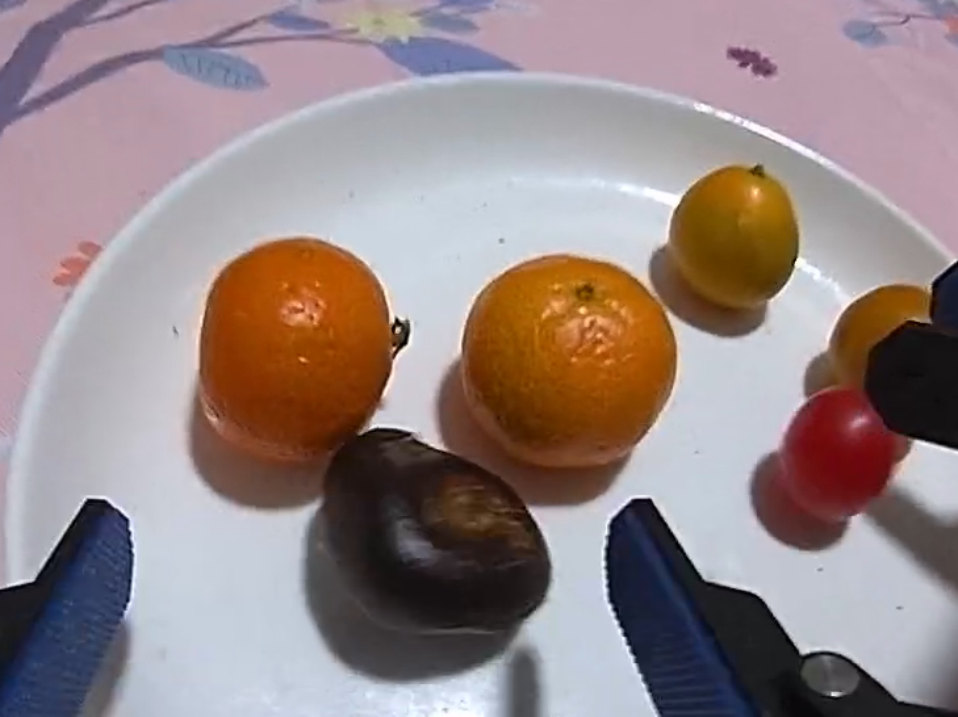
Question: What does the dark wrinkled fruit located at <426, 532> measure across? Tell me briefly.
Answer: Roughly 0.044 m.

